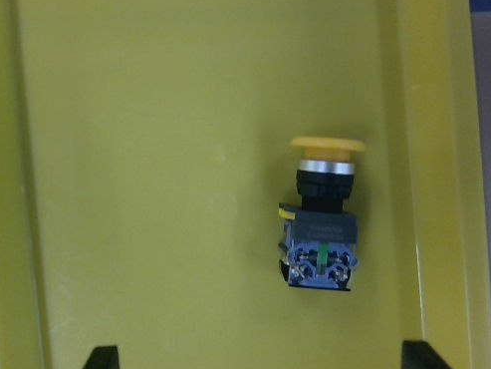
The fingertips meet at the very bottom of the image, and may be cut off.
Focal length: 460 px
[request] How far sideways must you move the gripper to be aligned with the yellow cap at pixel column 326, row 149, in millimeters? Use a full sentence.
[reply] I need to move sideways to line up with the yellow cap at pixel column 326, row 149, and the move is 48 millimeters to the right.
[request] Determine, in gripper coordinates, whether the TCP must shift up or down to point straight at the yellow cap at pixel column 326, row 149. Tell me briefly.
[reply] Shift up.
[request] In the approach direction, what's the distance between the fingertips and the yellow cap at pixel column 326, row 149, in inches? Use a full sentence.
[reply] Only counting the approach direction, the yellow cap at pixel column 326, row 149 is forward of the fingertip plane by 5 inches.
